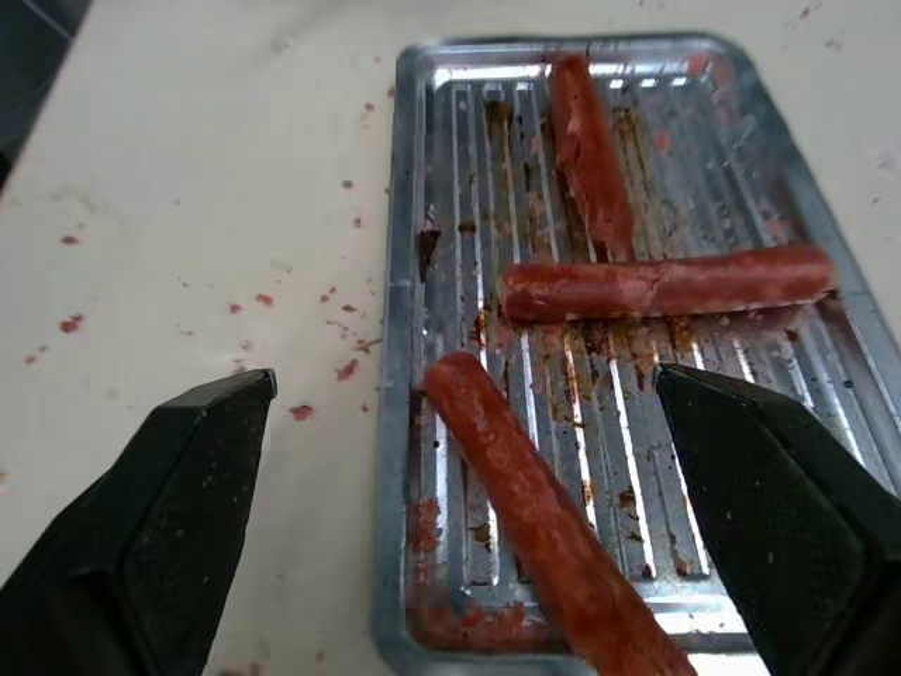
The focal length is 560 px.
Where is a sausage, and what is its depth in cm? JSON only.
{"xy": [542, 523], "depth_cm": 13.1}
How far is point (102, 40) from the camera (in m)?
0.262
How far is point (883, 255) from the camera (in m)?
0.195
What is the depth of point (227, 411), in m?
0.079
